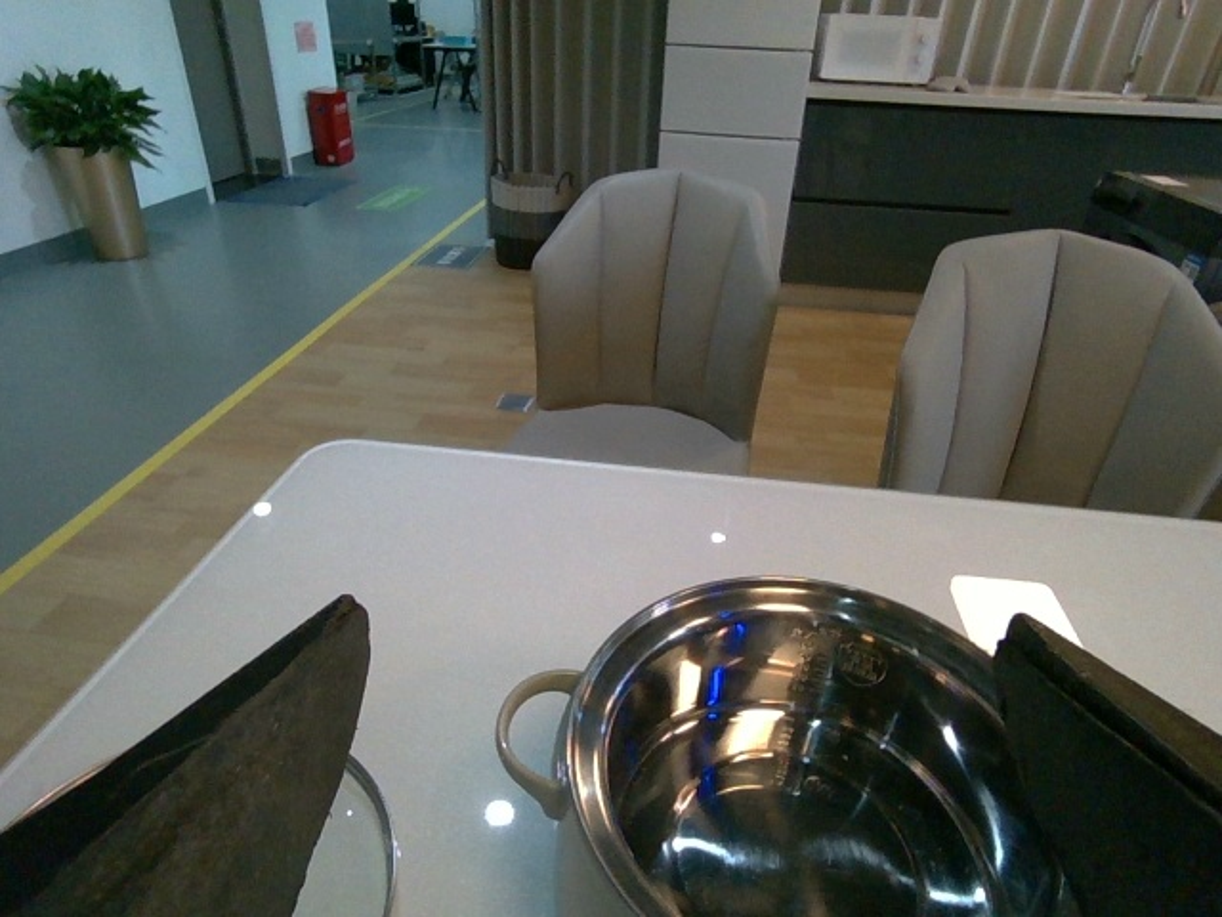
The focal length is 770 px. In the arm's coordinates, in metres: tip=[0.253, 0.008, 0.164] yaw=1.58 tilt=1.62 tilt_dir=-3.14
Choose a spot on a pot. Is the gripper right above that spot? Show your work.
Pot: pixel (783, 746)
Spot straight below the gripper: below the image
Offset right in the image ~ 0.102 m
Offset up in the image ~ 0.240 m
Image right, in the arm's axes = (cos(yaw), sin(yaw)) = (cos(1.58), sin(1.58)) = (-0.009, 1.000)
Image up, in the arm's axes = (-sin(yaw), cos(yaw)) = (-1.000, -0.009)
Move = offset right * image right + offset up * image up = 0.102 * (-0.009, 1.000) + 0.240 * (-1.000, -0.009) = (-0.241, 0.100) m
New position = tip + move = (0.253, 0.008) + (-0.241, 0.100) = (0.012, 0.108) m
Distance to move = sqrt((-0.241)**2 + 0.100**2) = 0.261 m
Lined up (within 0.02 m)? 0.261 >= 0.02, so no
